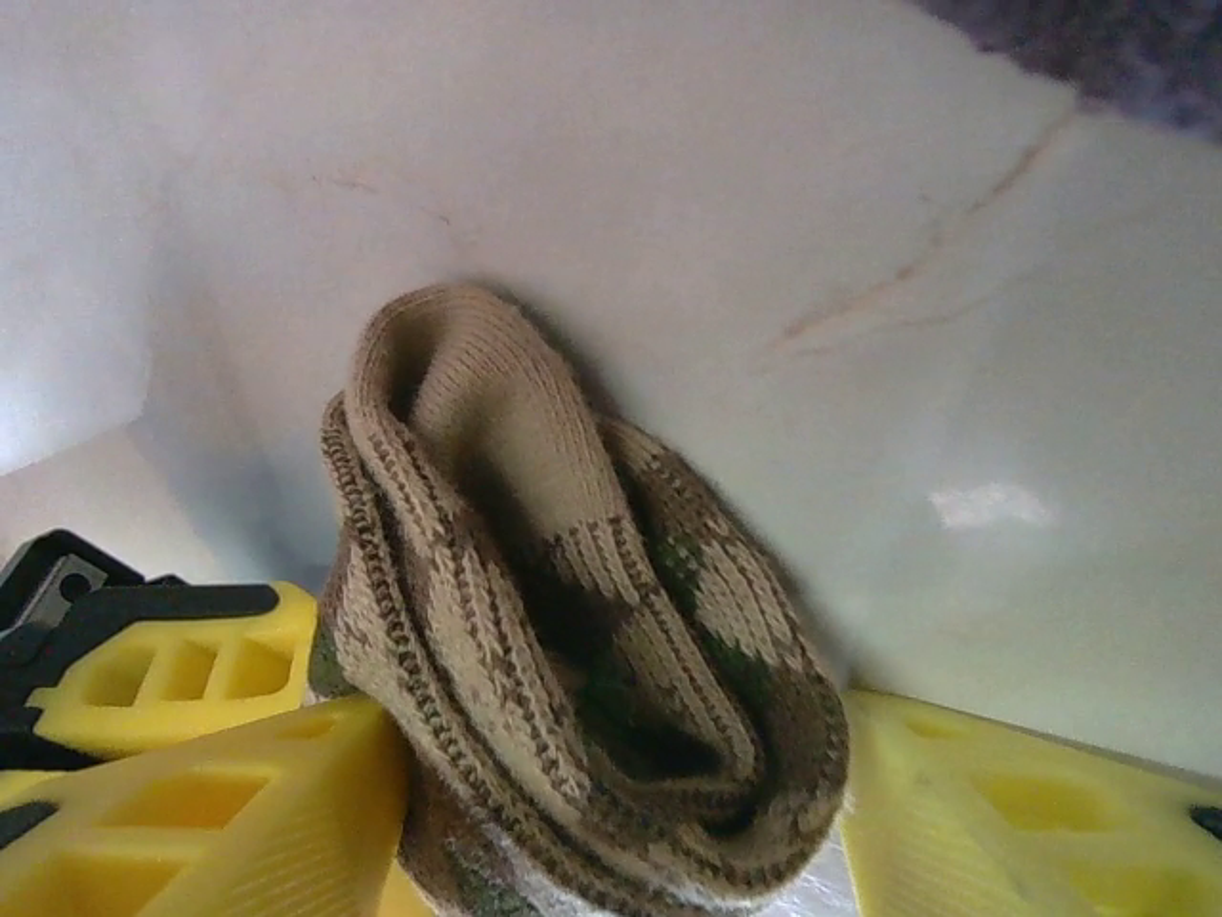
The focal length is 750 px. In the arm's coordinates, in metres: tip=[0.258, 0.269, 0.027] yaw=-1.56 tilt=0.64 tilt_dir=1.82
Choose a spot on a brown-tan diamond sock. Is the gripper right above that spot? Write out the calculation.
Brown-tan diamond sock: at (592, 660)
Spot straight below the gripper: (618, 726)
Offset right in the image ≈ -0.002 m
Offset up in the image ≈ 0.014 m
Image right, in the arm's axes = (cos(yaw), sin(yaw)) = (cos(-1.56), sin(-1.56)) = (0.011, -1.000)
Image up, in the arm's axes = (-sin(yaw), cos(yaw)) = (1.000, 0.011)
Move = offset right × image right + offset up × image up = -0.002 × (0.011, -1.000) + 0.014 × (1.000, 0.011) = (0.014, 0.002) m
Target = tip + move = (0.258, 0.269) + (0.014, 0.002) = (0.272, 0.271) m
Length of the move = √(0.014² + 0.002²) = 0.014 m
Lined up (within 0.02 m)? 0.014 < 0.02, so yes
